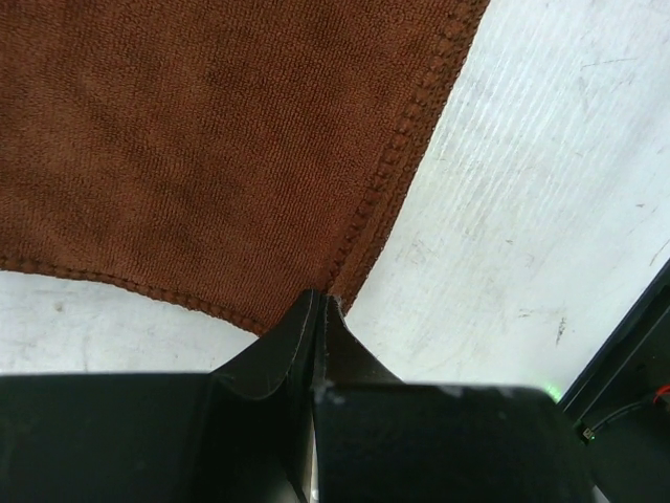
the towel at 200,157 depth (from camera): 13.1 cm
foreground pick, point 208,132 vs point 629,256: point 208,132
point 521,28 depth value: 13.7 cm
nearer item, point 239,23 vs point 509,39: point 239,23
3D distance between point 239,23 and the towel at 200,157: 4.1 cm
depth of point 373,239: 15.5 cm
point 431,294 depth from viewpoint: 18.6 cm
